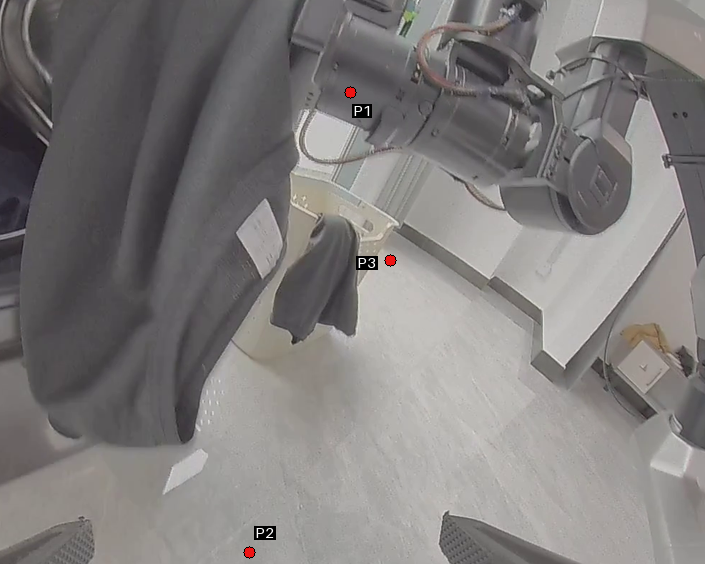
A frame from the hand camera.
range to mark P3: 1937mm
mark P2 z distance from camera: 413mm
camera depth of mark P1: 185mm
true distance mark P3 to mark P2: 1630mm
